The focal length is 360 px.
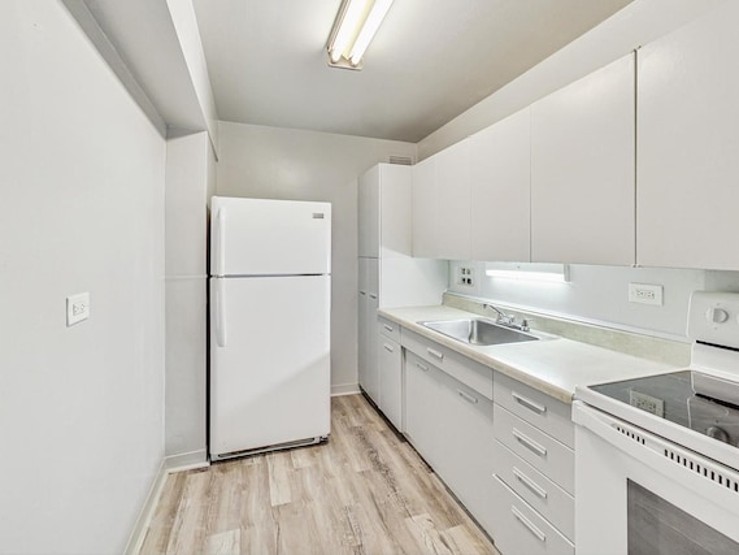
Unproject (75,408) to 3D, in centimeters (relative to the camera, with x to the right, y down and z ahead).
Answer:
(-94, 42, 117)

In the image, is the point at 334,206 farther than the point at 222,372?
Yes

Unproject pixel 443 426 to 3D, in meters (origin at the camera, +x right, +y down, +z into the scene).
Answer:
(0.42, 0.85, 2.04)

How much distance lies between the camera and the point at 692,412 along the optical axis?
0.96m

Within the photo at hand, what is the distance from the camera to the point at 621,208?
1.30 m

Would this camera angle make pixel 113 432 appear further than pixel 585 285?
No

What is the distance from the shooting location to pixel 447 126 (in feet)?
10.3

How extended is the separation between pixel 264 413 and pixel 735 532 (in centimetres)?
227

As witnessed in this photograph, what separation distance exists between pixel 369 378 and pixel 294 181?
194 centimetres

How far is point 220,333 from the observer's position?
2.31 m

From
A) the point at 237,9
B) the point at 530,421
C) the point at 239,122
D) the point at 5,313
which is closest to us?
the point at 5,313

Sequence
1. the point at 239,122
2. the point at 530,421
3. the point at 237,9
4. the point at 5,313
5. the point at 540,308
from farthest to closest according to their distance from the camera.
the point at 239,122 → the point at 540,308 → the point at 237,9 → the point at 530,421 → the point at 5,313

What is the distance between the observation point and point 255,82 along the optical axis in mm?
2473

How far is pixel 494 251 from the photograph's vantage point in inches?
78.2

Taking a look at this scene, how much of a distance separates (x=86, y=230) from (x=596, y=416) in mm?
1754

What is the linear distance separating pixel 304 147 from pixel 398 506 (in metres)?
2.95

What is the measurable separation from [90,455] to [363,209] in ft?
8.62

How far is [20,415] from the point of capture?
2.90 feet

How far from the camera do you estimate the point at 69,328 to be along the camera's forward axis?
3.72 feet

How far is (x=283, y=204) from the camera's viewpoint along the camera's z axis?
2.44 m

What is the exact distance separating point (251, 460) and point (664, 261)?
2.49 meters

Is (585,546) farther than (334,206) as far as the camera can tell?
No

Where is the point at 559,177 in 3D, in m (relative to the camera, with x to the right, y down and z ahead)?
(0.82, -0.43, 1.56)
